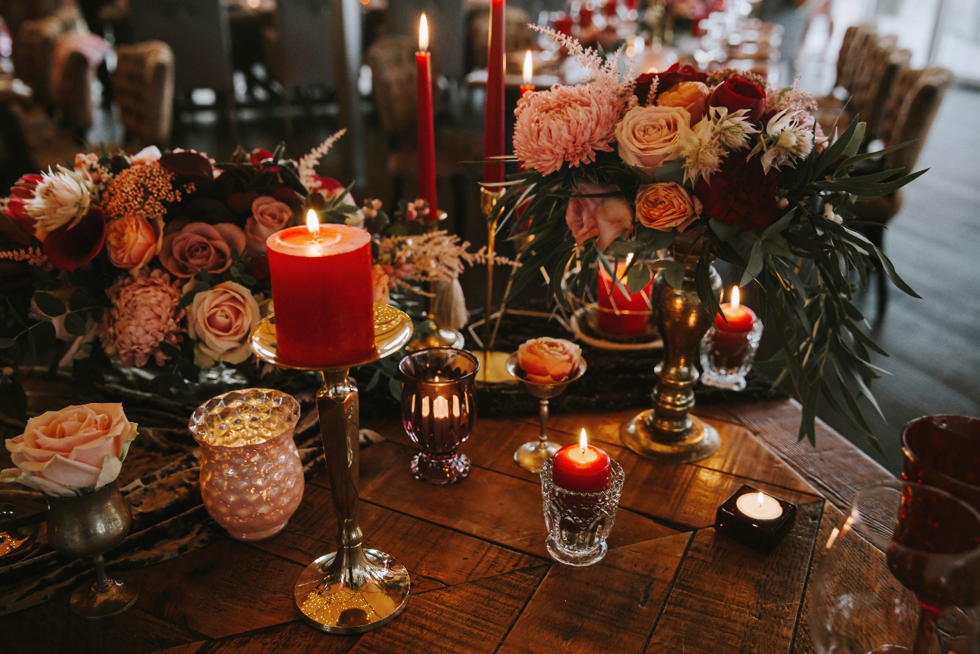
### I need to know: is the brass candlestick holder @ (353, 566) nearer the camera than the gold vase @ (678, 369) is?
A) Yes B) No
A

### Which one's further back, the pink mercury glass votive holder @ (249, 461) or the tall red taper candle @ (425, 119)?
A) the tall red taper candle B) the pink mercury glass votive holder
A

### When you look at this picture and think about how far things are from the camera, which would you say is nearer, the spot at (627, 371) or the spot at (725, 188)?
A) the spot at (725, 188) B) the spot at (627, 371)
A

### Distance of the silver goblet @ (92, 541) from the lens?
A) 747 mm B) 364 mm
A

